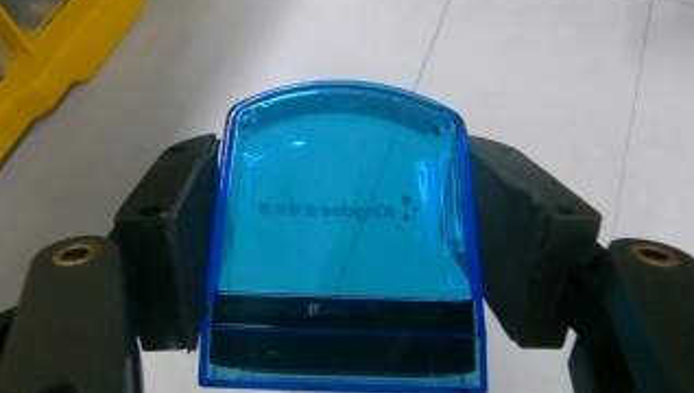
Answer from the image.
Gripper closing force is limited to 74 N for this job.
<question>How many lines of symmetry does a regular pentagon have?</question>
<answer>A regular pentagon has five lines of symmetry.</answer>
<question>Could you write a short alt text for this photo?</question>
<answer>A translucent blue plastic case is held between two black gripper fingers above a pale surface.</answer>
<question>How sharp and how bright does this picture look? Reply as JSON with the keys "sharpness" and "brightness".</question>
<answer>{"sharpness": "slightly soft", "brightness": "moderate"}</answer>
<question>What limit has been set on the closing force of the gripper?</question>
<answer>The gripper's closing force is limited to 74 N.</answer>
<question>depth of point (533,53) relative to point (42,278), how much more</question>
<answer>0.166 metres</answer>
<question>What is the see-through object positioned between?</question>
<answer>The see-through blue object is between the two black gripper fingers.</answer>
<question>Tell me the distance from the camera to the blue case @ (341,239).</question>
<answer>0.092 metres</answer>
